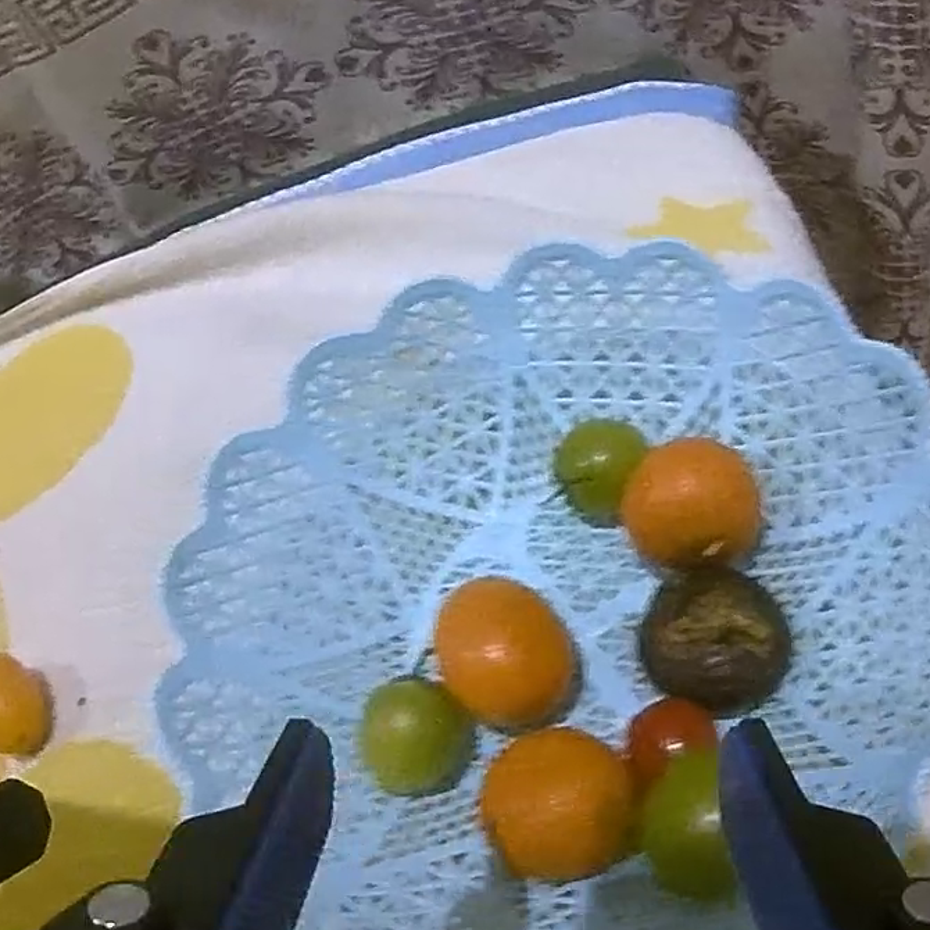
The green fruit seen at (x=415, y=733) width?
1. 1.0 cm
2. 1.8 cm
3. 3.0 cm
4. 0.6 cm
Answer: 3
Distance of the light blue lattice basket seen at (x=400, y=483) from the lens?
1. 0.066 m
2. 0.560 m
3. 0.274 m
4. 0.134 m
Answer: 3
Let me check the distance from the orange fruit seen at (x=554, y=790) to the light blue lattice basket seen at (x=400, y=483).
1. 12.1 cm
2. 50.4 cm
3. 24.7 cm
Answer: 1
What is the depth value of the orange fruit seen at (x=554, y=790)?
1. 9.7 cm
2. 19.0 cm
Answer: 2
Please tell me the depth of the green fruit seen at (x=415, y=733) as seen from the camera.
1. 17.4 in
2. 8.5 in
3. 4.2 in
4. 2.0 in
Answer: 2
